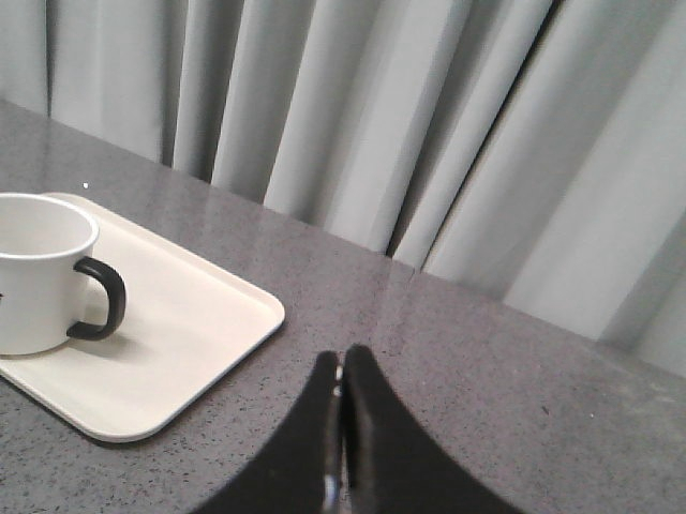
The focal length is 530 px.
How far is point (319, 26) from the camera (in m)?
0.626
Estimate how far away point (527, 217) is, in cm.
67.6
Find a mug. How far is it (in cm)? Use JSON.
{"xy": [38, 274], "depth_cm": 34.7}
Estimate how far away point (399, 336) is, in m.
0.548
